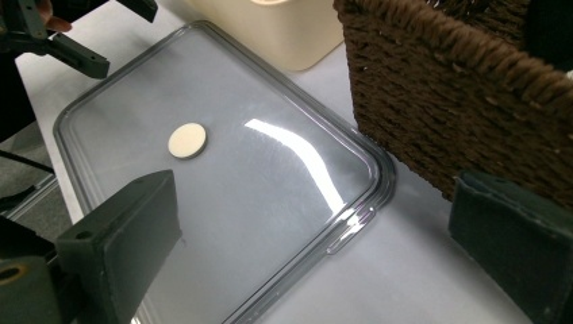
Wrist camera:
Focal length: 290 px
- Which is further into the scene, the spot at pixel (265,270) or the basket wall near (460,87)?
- The spot at pixel (265,270) is more distant.
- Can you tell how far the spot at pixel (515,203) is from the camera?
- Close to 2.7 inches.
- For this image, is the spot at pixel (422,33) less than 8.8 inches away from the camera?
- Yes.
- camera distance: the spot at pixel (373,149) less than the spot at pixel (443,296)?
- No.
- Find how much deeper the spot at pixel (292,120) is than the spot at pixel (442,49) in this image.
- Around 5.3 inches deeper.
